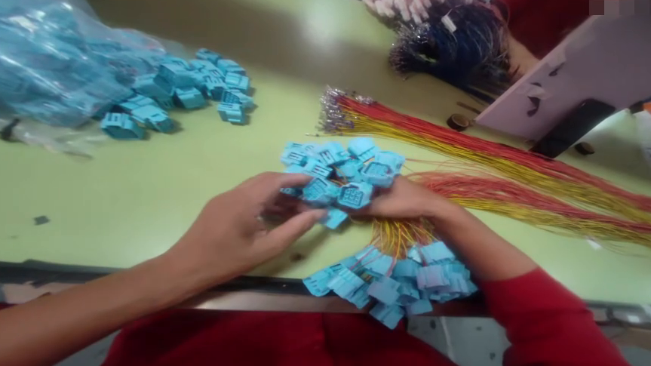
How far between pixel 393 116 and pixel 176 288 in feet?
1.356

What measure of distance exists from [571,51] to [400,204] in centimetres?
40.6

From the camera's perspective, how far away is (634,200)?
1.341ft

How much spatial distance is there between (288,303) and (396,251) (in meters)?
0.137

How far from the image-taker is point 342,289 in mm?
220

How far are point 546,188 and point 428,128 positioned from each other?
29.9 centimetres

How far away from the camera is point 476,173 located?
0.389m

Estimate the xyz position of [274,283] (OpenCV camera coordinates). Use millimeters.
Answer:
(-52, 144, 275)

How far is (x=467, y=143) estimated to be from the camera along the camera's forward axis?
1.372 ft

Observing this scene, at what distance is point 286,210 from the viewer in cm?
27.1

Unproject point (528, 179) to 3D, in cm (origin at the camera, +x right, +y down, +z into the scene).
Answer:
(40.7, -1.4, 40.1)

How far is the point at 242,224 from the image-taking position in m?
0.196

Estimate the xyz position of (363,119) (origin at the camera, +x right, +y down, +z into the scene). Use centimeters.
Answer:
(6.5, -14.0, 40.8)

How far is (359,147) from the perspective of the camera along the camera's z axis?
26.1cm

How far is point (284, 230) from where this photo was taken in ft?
0.728

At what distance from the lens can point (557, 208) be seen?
1.223 ft

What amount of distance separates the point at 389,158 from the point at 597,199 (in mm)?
560

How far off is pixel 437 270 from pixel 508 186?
0.983 feet
